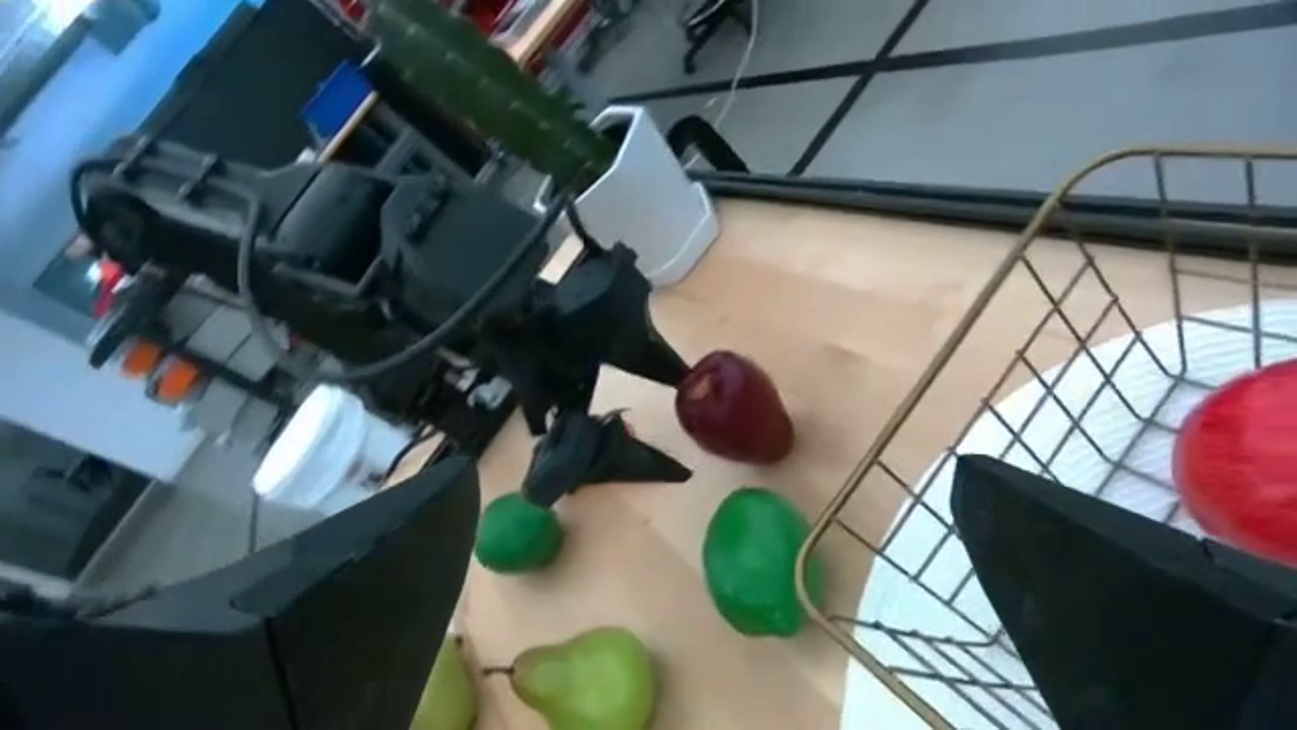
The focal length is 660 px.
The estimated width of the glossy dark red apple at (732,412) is 0.09 meters.
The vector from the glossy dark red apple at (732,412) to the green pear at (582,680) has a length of 0.18 meters.
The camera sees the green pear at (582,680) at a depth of 0.39 meters.
